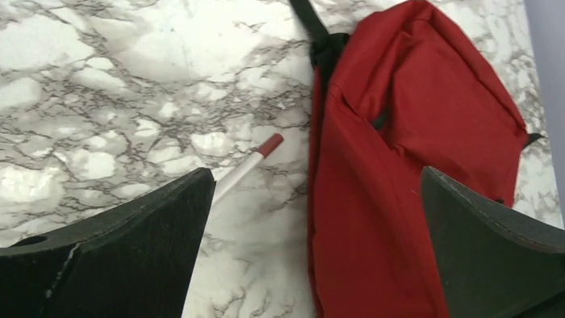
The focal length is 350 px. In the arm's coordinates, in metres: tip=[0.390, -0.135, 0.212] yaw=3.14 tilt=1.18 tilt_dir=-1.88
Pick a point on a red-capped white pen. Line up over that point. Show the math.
Red-capped white pen: at (249, 164)
Spot straight below the gripper: (189, 190)
Gap right in the picture ≈ 0.053 m
Gap up in the picture ≈ 0.026 m
Picture right, in the arm's axes = (cos(yaw), sin(yaw)) = (cos(3.14), sin(3.14)) = (-1.000, 0.002)
Picture up, in the arm's axes = (-sin(yaw), cos(yaw)) = (-0.002, -1.000)
Move = gap right × picture right + gap up × picture up = 0.053 × (-1.000, 0.002) + 0.026 × (-0.002, -1.000) = (-0.053, -0.026) m
Goal = tip + move = (0.390, -0.135) + (-0.053, -0.026) = (0.337, -0.161) m
Distance to move = √((-0.053)² + (-0.026)²) = 0.059 m
Lined up already (within 0.02 m)? 0.059 ≥ 0.02, so no
